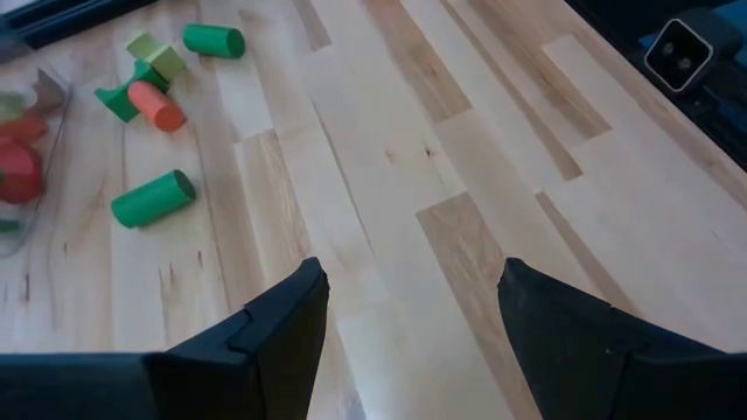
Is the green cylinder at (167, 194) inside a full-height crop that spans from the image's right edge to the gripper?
No.

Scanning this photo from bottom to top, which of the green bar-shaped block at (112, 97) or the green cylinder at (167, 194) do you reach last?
The green bar-shaped block.

